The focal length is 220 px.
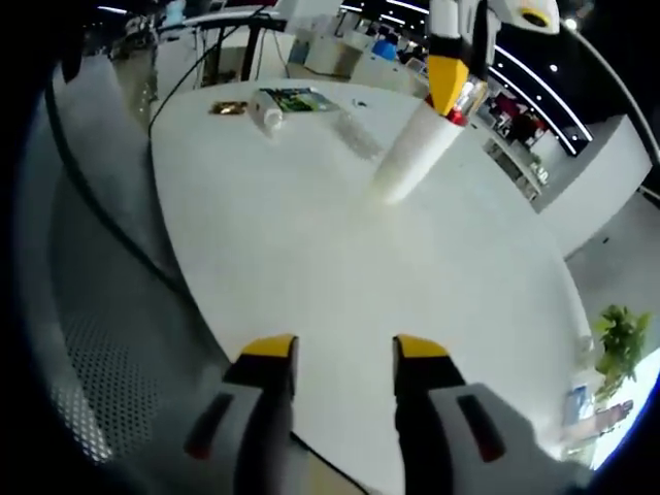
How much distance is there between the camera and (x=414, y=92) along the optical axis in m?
2.314

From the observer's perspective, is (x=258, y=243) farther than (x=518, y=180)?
No

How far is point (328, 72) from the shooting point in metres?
2.988

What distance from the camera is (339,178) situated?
268 millimetres

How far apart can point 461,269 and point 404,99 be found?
0.770m

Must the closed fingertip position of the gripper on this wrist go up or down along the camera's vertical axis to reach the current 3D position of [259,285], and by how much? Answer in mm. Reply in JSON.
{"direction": "up", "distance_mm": 21}

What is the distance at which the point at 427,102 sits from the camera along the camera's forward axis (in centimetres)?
14.2

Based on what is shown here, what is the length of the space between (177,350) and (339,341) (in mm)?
131

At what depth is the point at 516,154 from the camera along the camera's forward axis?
219.2cm

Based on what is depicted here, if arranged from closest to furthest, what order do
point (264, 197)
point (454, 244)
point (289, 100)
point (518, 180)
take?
point (264, 197)
point (454, 244)
point (289, 100)
point (518, 180)

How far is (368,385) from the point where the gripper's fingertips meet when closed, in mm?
65

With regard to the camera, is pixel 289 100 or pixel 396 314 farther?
pixel 289 100

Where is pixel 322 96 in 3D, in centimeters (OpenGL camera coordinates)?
(-4.8, 33.4, -41.2)

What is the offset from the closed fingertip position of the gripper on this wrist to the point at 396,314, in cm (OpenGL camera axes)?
(3.9, -1.3, -6.6)

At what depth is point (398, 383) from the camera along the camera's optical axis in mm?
84

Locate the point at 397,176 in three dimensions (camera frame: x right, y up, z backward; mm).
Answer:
(54, 65, -204)

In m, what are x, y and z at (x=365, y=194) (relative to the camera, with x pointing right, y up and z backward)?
(0.028, 0.061, -0.270)

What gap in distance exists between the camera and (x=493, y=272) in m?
0.295

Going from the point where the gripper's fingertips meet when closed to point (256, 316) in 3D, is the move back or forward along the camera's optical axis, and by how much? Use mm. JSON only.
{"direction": "forward", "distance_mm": 21}

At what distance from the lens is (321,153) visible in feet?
0.939

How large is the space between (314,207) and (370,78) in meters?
3.145

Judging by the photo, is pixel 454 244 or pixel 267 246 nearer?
pixel 267 246

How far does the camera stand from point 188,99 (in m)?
0.266

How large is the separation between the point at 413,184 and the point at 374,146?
0.129 m

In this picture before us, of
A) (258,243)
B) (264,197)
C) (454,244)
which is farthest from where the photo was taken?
(454,244)

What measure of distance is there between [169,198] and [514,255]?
0.593 meters

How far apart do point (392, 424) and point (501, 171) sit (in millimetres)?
1049
